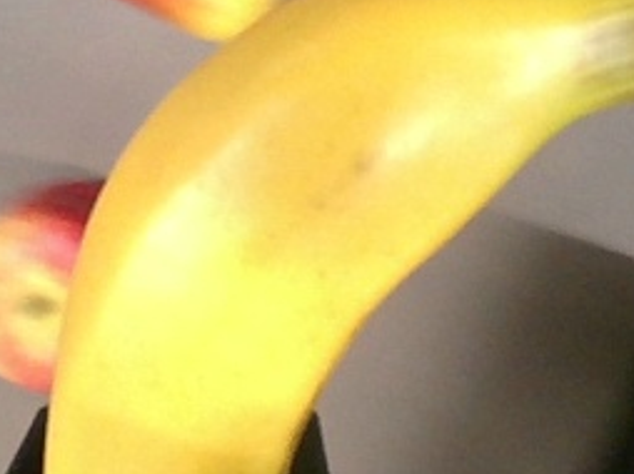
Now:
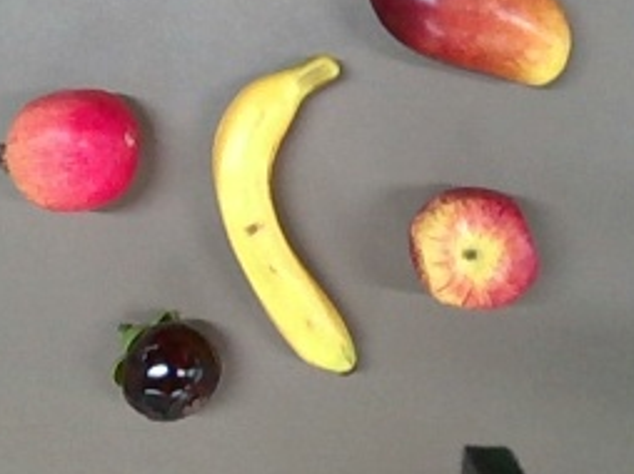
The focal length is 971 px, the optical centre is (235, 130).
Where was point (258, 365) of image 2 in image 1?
out of view
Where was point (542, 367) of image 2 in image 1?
hidden
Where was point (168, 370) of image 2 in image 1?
out of view
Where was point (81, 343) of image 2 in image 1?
out of view
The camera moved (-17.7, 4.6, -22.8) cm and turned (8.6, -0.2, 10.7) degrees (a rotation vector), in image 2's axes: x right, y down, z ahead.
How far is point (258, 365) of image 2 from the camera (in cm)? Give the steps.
Match in image 1: out of view, so can't triangulate
Depth by eye ≈ 61.5 cm
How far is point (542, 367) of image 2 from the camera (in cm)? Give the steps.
Match in image 1: hidden, so can't triangulate
Depth by eye ≈ 58.9 cm
